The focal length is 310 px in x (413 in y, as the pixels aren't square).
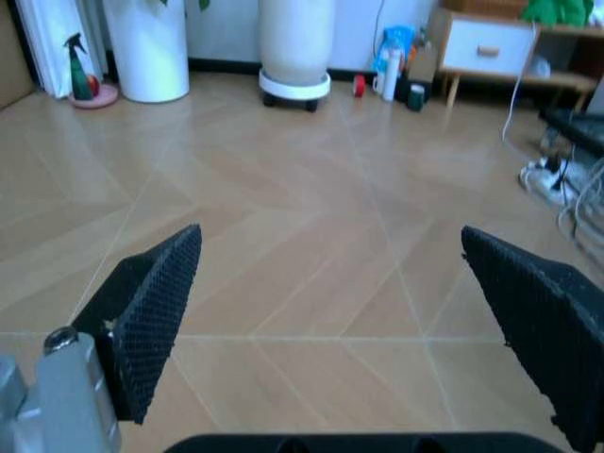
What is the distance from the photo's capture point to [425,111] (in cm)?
176.1

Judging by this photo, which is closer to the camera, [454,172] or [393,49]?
[454,172]

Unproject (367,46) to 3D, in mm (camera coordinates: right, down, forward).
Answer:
(436, -879, 1965)

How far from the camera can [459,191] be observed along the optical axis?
47.03 inches

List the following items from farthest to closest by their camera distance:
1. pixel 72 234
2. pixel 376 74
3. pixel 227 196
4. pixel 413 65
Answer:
pixel 376 74, pixel 413 65, pixel 227 196, pixel 72 234

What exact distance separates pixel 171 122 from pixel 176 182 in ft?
1.45

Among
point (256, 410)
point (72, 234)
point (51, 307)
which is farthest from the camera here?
point (72, 234)

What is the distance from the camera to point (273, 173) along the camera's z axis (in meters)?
1.17

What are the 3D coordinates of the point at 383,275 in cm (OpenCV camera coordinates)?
(23.4, 9.8, 85.4)

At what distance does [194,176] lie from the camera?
1.11 meters

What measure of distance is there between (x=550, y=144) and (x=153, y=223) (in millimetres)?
1810

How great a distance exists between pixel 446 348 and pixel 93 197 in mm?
1088

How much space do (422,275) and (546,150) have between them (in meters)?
1.16

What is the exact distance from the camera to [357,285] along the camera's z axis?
32.11 inches

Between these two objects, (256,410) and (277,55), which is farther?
(277,55)

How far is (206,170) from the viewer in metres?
1.15

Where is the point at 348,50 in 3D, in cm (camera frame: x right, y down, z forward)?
(31.5, -86.1, 196.8)

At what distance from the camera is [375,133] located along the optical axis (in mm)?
1499

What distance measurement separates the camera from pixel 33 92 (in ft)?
4.93

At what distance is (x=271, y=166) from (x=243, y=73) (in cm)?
101.1

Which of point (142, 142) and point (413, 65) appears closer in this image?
point (142, 142)

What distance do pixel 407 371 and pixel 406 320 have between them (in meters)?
0.12

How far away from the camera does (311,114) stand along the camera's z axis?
1.60 m
